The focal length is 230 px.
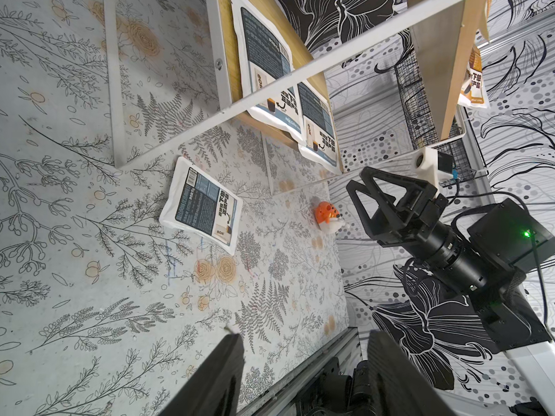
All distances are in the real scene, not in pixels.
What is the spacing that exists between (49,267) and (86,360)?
80 millimetres

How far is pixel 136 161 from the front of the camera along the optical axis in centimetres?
26.5

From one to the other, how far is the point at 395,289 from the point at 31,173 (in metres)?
0.822

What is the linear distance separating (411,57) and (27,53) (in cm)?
83.2

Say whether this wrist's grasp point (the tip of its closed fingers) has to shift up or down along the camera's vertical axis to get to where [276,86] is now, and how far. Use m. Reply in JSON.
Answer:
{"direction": "up", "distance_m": 0.134}

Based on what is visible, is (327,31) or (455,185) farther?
(455,185)

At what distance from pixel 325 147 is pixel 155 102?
235 mm

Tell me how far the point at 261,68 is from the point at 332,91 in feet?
2.210

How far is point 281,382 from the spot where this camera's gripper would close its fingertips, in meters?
0.389

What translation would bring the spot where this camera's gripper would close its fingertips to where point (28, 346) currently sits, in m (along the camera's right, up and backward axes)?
(-0.195, -0.046, -0.102)

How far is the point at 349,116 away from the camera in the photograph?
898 millimetres

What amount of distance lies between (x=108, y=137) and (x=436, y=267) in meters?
0.415

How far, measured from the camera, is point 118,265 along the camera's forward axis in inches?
10.03

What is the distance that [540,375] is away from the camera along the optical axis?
10.71 inches

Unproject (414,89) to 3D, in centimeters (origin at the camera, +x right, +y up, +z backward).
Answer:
(42.4, 34.0, -68.1)

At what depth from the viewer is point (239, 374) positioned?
9.5cm

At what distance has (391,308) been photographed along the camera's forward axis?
2.366 ft

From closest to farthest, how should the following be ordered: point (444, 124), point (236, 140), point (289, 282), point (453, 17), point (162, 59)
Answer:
point (453, 17), point (444, 124), point (162, 59), point (236, 140), point (289, 282)

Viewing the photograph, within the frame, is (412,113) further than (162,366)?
Yes

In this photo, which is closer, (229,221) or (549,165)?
(229,221)

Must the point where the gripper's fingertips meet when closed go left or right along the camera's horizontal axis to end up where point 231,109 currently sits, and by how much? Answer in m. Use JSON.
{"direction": "left", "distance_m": 0.046}

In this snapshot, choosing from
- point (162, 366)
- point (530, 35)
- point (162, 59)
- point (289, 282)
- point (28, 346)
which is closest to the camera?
point (28, 346)

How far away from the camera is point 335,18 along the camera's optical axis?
0.585 metres

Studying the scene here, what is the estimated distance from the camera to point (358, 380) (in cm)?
45.2

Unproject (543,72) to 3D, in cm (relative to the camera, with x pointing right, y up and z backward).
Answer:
(76.6, 36.8, -59.6)

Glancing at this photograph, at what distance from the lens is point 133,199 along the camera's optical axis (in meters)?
0.281

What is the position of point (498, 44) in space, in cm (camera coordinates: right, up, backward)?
(68.8, 47.8, -66.0)
